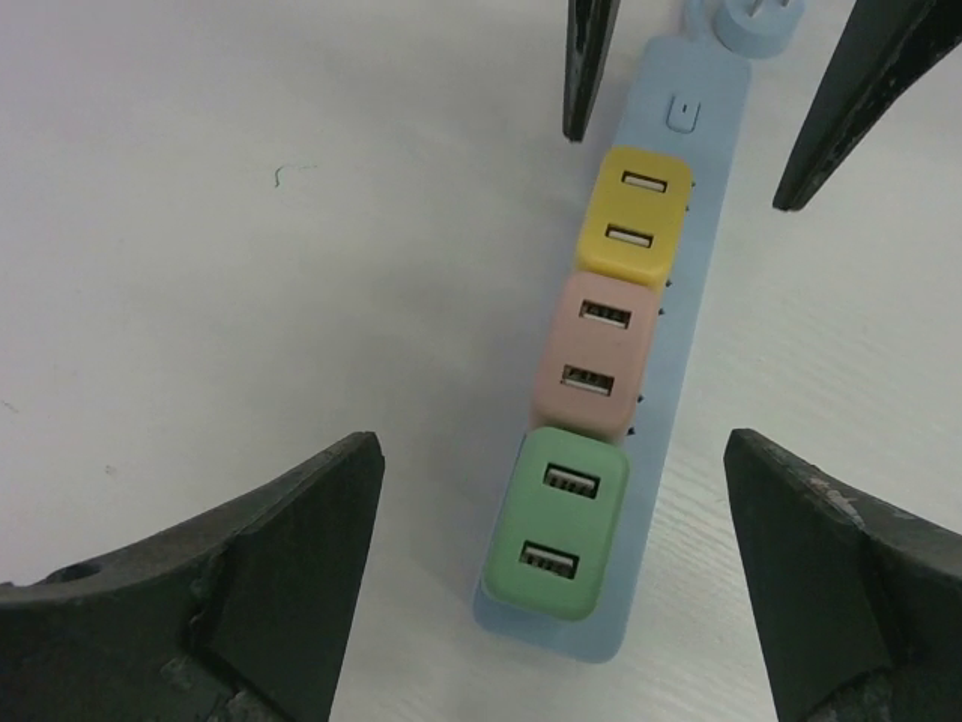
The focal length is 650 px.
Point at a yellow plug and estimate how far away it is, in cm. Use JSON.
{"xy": [629, 239], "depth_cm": 17.1}
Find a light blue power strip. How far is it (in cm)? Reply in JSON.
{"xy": [695, 75], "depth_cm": 24.9}
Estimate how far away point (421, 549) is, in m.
0.209
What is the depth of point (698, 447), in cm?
22.6
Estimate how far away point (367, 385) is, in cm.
22.8
